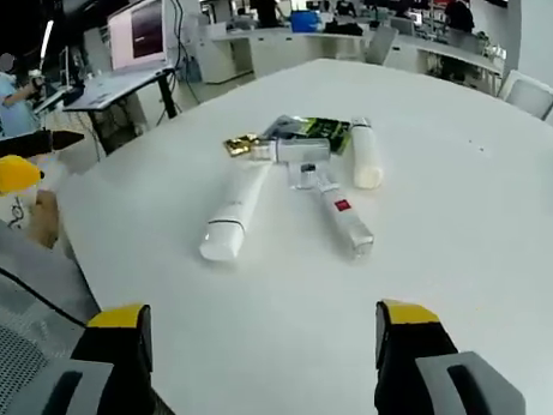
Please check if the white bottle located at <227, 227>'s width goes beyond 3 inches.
No.
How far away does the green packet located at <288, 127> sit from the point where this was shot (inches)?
Measured from the camera, the green packet located at <288, 127> is 19.1 inches away.
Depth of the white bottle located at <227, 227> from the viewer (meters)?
From where the picture was taken, the white bottle located at <227, 227> is about 0.264 meters away.
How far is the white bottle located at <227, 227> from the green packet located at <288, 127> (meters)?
The direct distance between the white bottle located at <227, 227> and the green packet located at <288, 127> works out to 0.289 meters.
